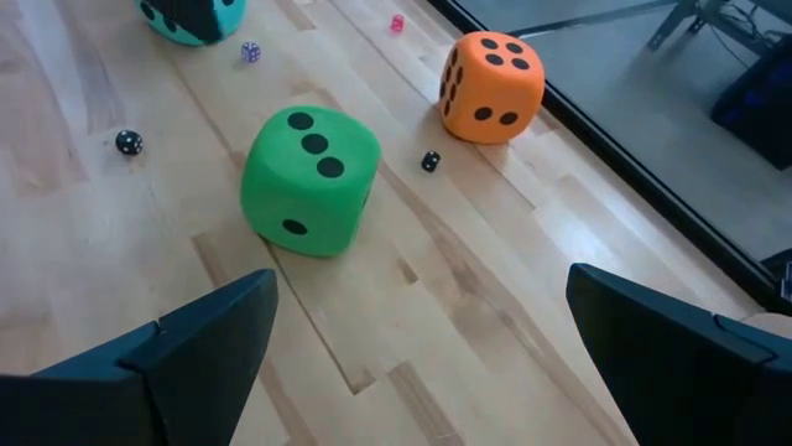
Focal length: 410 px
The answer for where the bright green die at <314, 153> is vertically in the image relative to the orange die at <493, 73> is down.
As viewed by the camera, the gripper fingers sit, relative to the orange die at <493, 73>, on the left.
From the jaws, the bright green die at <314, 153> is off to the left as seen in the photo.
